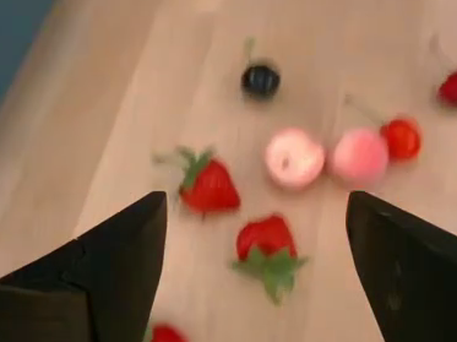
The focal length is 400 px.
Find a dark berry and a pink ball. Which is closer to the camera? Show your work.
Dark berry: pixel (261, 76), depth ~ 24.8 cm
Pink ball: pixel (359, 158), depth ~ 21.2 cm
Comparison: 21.2 < 24.8
Answer: pink ball
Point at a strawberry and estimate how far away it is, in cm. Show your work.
Location: (270, 261)
Endpoints: (241, 228), (294, 274)
Apparent span = sqrt((294 - 241)**2 + (274 - 228)**2) = 70 px
Real span ~ 3.5 cm
Distance from the camera = focal length * real span / apparent span = 400 * 3.5 / 70 = 20.0 cm
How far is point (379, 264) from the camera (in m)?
0.086
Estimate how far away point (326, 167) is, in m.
0.234
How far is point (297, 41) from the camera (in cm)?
28.1
